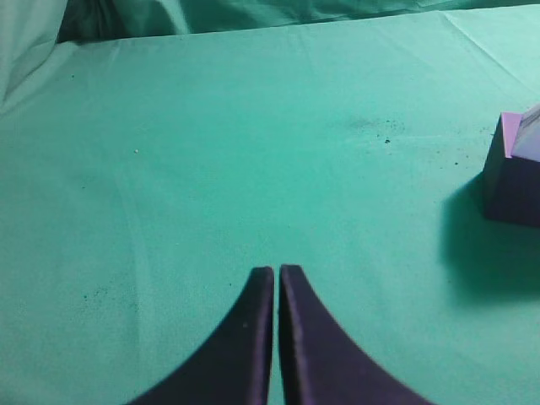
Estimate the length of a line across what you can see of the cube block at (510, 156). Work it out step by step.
Real span ≈ 8.7 cm
Endpoints: (510, 112), (510, 223)
Apparent span = 223 − 112 = 111 px
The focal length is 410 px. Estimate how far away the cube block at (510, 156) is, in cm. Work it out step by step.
Depth = focal length × real span ÷ apparent span = 410 × 8.7 ÷ 111 = 32.1 cm
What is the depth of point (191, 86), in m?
0.53
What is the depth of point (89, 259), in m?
0.32
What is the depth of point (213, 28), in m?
0.69
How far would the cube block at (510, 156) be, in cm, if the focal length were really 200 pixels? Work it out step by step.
Depth = focal length × real span ÷ apparent span = 200 × 8.7 ÷ 111 = 15.7 cm
